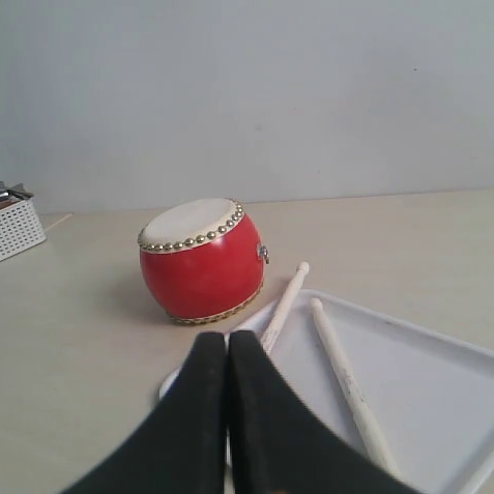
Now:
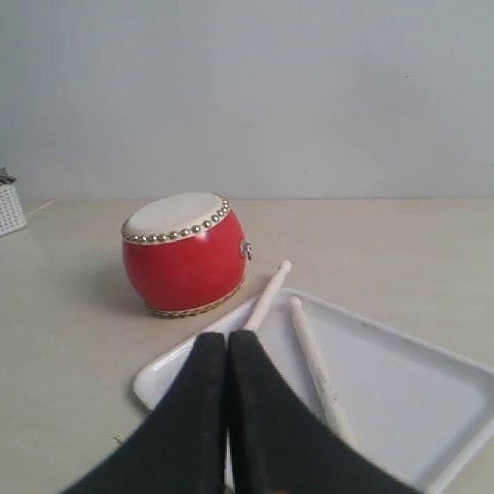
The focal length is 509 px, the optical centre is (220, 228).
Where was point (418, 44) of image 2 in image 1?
[427, 35]
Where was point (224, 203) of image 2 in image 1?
[238, 207]
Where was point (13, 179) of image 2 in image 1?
[31, 195]
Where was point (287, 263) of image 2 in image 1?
[305, 264]
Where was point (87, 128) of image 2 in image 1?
[100, 140]
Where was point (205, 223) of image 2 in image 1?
[220, 228]
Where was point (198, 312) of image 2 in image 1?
[219, 318]
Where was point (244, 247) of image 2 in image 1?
[261, 250]
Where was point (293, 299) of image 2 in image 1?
[314, 301]
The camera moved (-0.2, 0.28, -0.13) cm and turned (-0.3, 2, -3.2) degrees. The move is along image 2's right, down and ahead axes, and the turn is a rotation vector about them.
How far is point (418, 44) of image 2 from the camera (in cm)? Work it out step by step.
Match in image 1: (427, 35)
Lens distortion: small
With the camera's turn undone = (427, 35) rotated by (0.3, -2, 3.2) degrees = (417, 46)
Parallax in y = 46 - 44 = 2 px, too small to triangulate
Depth: about 60.8 cm
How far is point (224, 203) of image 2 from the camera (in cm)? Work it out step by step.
Match in image 1: (238, 207)
Lens distortion: small
With the camera's turn undone = (238, 207) rotated by (0.3, -2, 3.2) degrees = (221, 205)
Parallax in x = 221 - 224 = -3 px, too small to triangulate
Depth: about 55.8 cm
